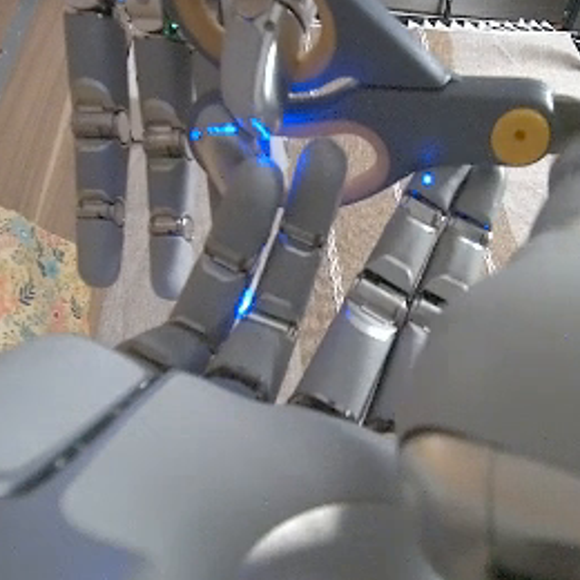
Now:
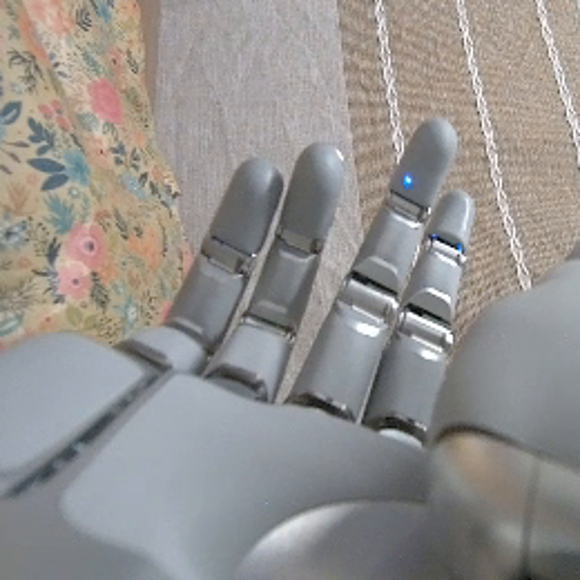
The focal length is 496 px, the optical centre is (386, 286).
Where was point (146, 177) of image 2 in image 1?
hidden
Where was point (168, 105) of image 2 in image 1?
[117, 306]
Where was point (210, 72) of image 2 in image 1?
hidden
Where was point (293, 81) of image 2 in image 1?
hidden
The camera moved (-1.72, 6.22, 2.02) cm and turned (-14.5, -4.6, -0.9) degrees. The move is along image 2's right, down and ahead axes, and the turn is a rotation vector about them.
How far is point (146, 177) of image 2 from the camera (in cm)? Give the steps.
In image 1: hidden, so can't triangulate
Depth by eye: about 30.3 cm
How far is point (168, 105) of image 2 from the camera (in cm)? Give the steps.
In image 1: (117, 306)
Lens distortion: small, but non-square pixels can throw off triangulation
Depth by eye: about 58.5 cm
